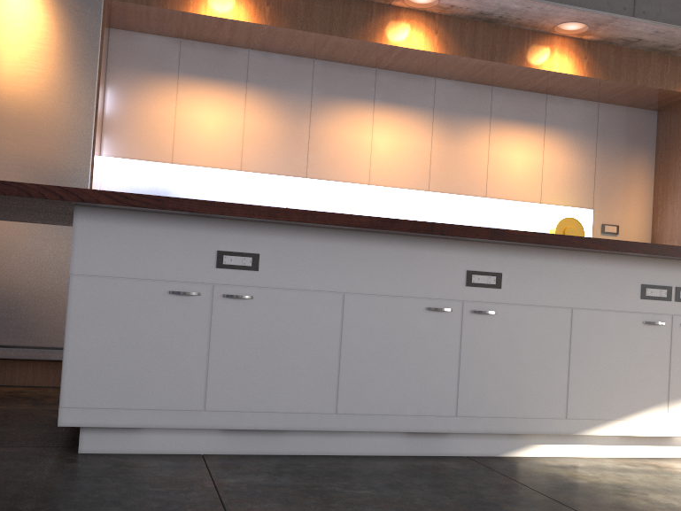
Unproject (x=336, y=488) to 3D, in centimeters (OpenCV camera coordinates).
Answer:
(-1, 77, 258)

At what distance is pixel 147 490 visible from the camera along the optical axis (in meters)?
2.42

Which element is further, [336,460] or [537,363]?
[537,363]

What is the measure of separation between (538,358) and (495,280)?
39 cm

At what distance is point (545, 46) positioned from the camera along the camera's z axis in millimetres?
5794

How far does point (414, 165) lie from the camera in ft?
19.9

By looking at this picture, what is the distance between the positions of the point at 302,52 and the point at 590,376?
3.41 meters

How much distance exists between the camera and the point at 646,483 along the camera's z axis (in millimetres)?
2925

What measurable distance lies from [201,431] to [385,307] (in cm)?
87

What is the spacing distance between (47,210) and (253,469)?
1.32 metres

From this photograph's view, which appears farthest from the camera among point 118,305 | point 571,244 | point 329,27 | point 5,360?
point 329,27

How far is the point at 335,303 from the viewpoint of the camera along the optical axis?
3.13 m

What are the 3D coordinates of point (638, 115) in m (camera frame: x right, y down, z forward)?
(2.52, -1.18, 6.60)

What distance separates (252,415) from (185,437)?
268 millimetres

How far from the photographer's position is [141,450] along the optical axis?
9.74 ft

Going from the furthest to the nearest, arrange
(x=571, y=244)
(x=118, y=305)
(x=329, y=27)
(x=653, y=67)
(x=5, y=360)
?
(x=653, y=67) > (x=329, y=27) > (x=5, y=360) > (x=571, y=244) > (x=118, y=305)

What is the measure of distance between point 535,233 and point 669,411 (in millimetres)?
1082

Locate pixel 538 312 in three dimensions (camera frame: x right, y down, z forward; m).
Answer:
(0.86, 0.24, 3.35)

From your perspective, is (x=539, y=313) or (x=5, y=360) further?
(x=5, y=360)

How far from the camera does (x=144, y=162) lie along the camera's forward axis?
563cm

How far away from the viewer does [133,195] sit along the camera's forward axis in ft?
9.30

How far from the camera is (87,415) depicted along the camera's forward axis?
2873 millimetres

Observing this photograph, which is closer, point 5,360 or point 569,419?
point 569,419
